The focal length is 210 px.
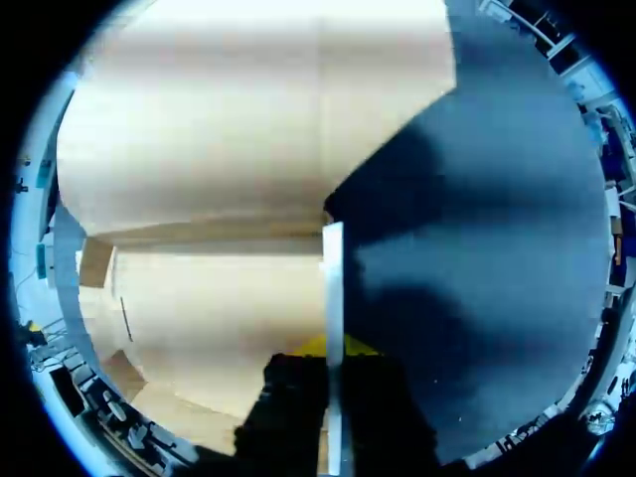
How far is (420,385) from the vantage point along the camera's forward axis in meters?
0.111

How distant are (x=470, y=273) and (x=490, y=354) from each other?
0.231ft

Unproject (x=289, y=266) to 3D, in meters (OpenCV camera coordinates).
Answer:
(-0.022, 0.006, 0.106)

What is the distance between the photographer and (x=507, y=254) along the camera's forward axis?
0.105 metres

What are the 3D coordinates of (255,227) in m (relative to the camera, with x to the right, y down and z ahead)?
(-0.043, -0.016, 0.110)

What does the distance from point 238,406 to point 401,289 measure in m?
0.148

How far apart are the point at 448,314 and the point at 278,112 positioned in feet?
0.533

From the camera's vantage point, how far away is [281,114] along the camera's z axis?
106mm

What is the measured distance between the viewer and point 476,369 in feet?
0.359

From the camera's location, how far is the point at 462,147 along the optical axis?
0.103 metres

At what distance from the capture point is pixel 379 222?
10.7cm

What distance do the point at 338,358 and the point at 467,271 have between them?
91 mm

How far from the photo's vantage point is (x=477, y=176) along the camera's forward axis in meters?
0.104

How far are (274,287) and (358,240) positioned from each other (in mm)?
50

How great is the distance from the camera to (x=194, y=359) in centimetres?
11.1

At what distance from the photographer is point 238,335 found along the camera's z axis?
108mm

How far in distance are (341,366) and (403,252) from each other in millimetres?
66

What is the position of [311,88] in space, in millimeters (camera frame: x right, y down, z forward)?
(-14, -109, 104)
